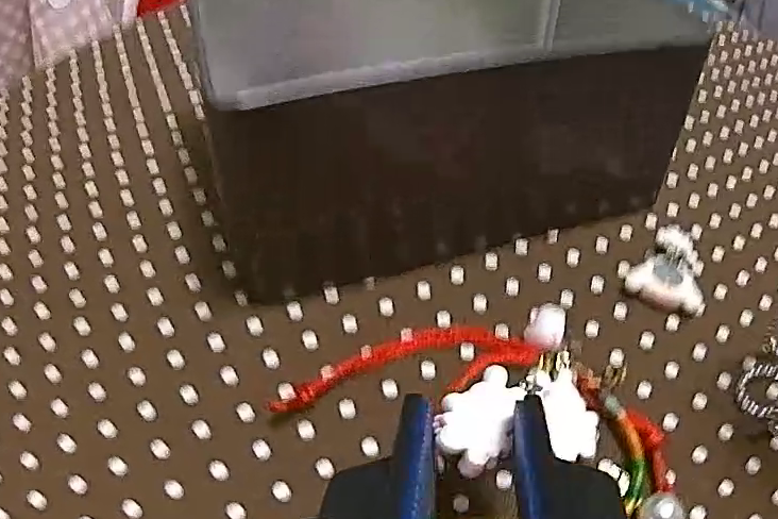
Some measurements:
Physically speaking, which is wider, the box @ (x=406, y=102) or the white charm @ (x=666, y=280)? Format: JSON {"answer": "box"}
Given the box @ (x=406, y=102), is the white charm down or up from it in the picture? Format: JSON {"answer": "down"}
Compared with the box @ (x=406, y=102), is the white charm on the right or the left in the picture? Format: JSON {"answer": "right"}
